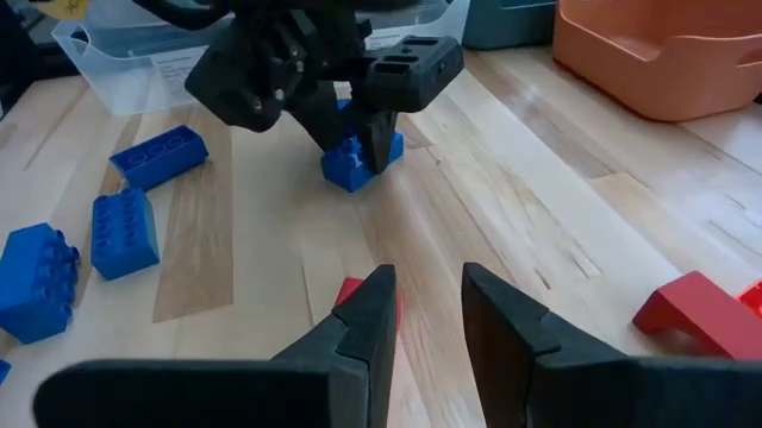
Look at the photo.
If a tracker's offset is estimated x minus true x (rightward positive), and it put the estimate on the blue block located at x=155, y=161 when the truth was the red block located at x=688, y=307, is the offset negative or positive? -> negative
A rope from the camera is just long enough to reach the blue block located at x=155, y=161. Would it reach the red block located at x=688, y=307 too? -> yes
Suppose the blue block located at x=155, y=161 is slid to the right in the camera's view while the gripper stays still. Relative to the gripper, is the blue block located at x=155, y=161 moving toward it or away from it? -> toward it
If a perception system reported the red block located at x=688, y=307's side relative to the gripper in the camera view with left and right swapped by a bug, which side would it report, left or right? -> left
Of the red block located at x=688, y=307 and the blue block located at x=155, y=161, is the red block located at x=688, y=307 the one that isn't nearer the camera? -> no
